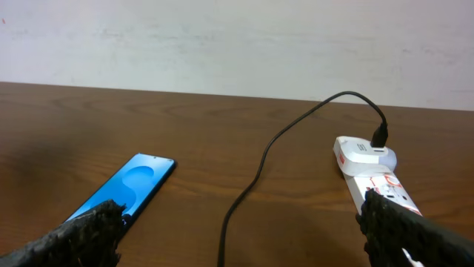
Along the gripper's pointing direction, the phone seen at <132, 186> lies ahead of the fingertips by 19.2cm.
Taken left-right from the claw, the phone seen at <132, 186> is located 14.0cm left.
